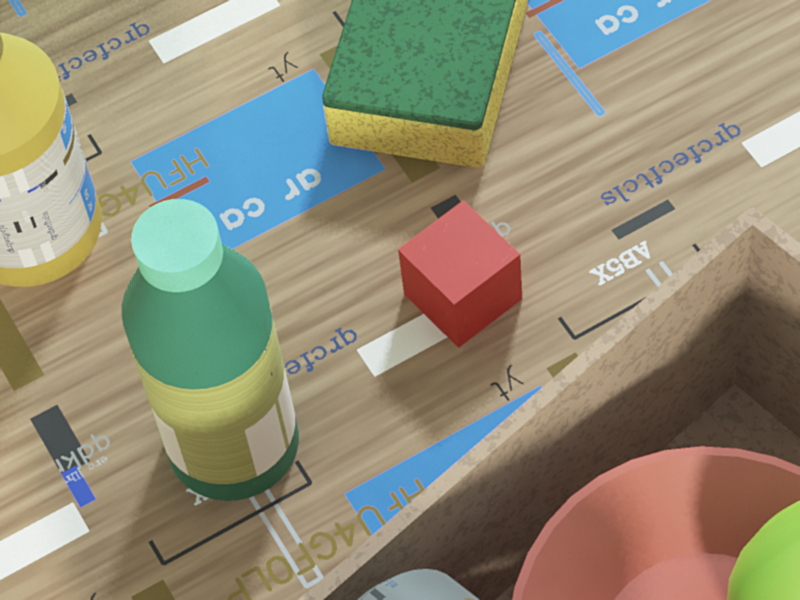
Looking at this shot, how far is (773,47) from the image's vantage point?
3.314 ft

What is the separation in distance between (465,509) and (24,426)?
22.5 centimetres

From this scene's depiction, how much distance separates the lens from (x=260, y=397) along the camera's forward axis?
0.860m

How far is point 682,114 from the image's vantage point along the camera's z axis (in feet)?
3.265

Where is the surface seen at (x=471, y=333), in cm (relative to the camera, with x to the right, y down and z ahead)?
(2.9, 1.4, 94.2)

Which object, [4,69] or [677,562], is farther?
[4,69]

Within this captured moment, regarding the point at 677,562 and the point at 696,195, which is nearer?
the point at 677,562

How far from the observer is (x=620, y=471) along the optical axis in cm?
79.7

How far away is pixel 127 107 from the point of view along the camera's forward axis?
101.8 cm

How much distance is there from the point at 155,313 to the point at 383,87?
7.87 inches

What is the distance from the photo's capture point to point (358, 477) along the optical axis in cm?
91.5

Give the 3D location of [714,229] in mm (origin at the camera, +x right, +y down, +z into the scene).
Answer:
(131, -29, 964)

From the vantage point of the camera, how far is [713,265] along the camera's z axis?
0.820 metres

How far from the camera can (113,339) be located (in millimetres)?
956

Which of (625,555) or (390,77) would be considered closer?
(625,555)

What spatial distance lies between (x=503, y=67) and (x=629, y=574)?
278 mm

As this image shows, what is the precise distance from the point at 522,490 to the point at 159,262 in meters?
0.154
